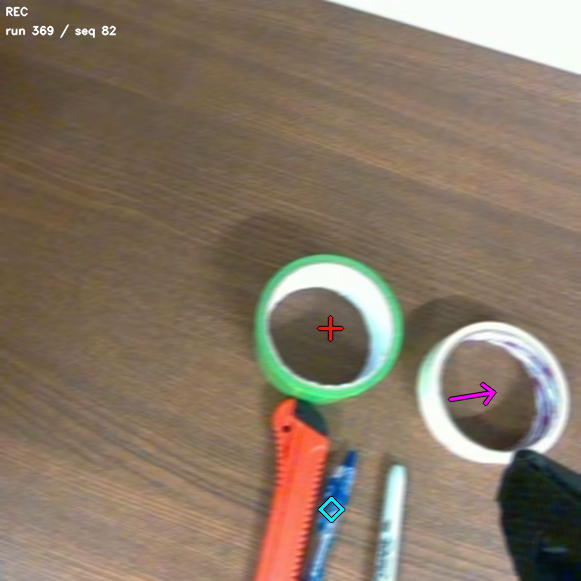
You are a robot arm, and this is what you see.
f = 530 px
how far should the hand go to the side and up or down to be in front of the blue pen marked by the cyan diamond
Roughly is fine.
Move 5 cm to the right and 19 cm down.

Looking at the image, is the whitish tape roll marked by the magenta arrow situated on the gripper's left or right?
Right for the whitish tape roll marked by the magenta arrow.

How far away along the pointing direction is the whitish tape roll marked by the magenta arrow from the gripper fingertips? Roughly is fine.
Around 22 cm to go.

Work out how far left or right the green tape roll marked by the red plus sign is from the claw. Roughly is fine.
Roughly 6 cm to the right.

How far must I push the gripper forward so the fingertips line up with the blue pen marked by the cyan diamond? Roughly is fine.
Roughly 16 cm ahead of the tips.

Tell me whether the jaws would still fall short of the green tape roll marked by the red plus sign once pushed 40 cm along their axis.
No

